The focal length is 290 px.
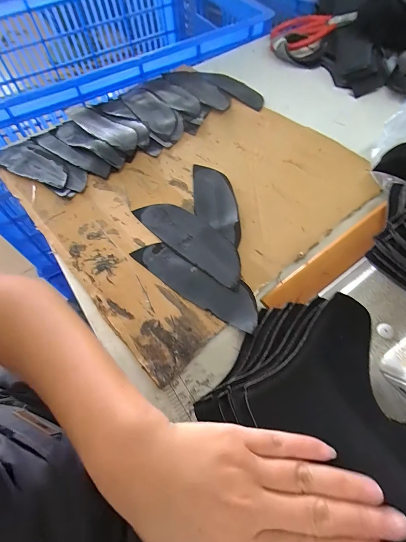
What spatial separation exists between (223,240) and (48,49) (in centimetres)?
81.3

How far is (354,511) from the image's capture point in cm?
16.6

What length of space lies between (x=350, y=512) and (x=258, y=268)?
0.197m

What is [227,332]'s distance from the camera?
0.893ft

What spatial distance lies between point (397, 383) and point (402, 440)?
0.041 meters

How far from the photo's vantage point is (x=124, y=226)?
1.111ft

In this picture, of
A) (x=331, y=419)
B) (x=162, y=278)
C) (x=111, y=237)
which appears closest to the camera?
(x=331, y=419)

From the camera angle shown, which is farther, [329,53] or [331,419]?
[329,53]

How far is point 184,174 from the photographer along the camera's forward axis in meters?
0.372

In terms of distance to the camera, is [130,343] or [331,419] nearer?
[331,419]

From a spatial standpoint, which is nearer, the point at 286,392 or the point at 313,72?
the point at 286,392

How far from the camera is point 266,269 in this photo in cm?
30.3

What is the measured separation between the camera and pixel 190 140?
40.6 centimetres

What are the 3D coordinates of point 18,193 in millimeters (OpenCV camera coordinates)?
(-235, -99, 372)

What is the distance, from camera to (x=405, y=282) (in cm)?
24.9

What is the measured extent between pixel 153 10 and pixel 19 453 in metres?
1.060

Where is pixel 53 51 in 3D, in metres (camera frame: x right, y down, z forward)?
(-0.393, -0.576, 0.768)

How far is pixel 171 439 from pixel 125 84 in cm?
55.8

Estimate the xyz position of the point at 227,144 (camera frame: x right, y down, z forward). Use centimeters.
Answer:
(3.3, -17.1, 39.4)

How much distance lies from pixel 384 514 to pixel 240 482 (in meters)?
0.083

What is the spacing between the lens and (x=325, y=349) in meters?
0.214

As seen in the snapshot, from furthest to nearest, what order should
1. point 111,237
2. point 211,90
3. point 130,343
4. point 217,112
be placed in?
1. point 211,90
2. point 217,112
3. point 111,237
4. point 130,343

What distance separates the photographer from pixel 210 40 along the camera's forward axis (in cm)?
51.4
